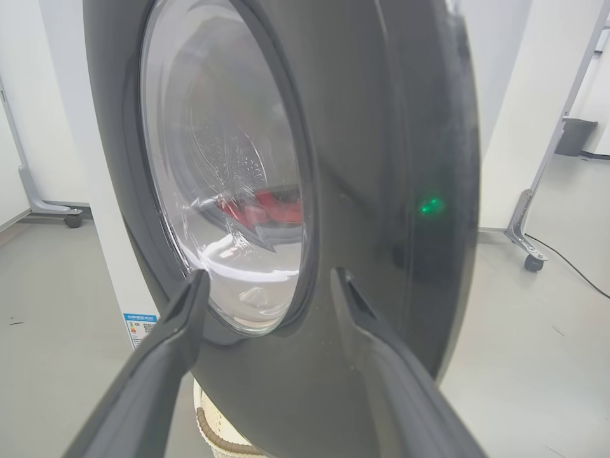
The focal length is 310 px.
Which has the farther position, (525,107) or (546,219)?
(546,219)

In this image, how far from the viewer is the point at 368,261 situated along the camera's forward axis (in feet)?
0.38

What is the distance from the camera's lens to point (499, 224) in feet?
3.78

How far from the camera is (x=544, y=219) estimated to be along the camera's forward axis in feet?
4.61

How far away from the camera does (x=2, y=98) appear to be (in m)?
0.78

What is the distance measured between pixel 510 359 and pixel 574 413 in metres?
0.15

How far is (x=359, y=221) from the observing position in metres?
0.11

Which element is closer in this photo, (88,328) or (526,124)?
(88,328)

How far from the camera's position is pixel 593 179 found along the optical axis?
1977 mm

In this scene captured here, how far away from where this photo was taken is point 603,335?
84.2 centimetres

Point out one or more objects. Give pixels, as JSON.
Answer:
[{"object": "bulging clear glass window", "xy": [227, 166]}]

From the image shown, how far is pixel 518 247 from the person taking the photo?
3.869 feet

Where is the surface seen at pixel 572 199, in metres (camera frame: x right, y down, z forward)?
(1.291, -0.142, 1.635)

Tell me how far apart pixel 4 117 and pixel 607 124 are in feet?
10.48

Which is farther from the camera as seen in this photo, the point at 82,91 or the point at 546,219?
the point at 546,219

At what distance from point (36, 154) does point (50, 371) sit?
2.439ft

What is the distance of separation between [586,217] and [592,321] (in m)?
0.79

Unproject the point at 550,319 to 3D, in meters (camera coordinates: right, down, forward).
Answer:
(0.656, 0.244, 0.887)
